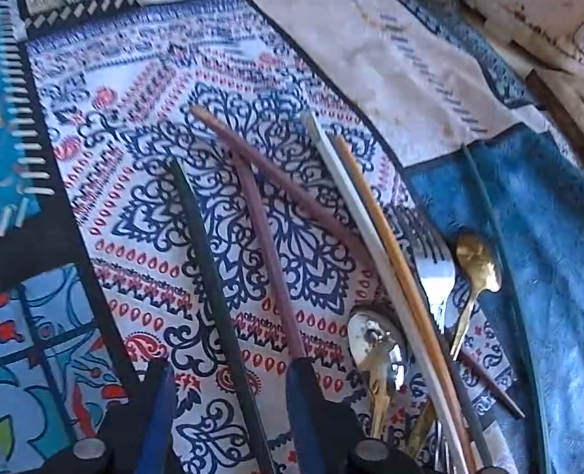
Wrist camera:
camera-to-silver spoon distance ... 6.9 in
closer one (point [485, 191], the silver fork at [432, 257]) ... the silver fork at [432, 257]
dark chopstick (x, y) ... [231, 332]
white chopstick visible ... yes
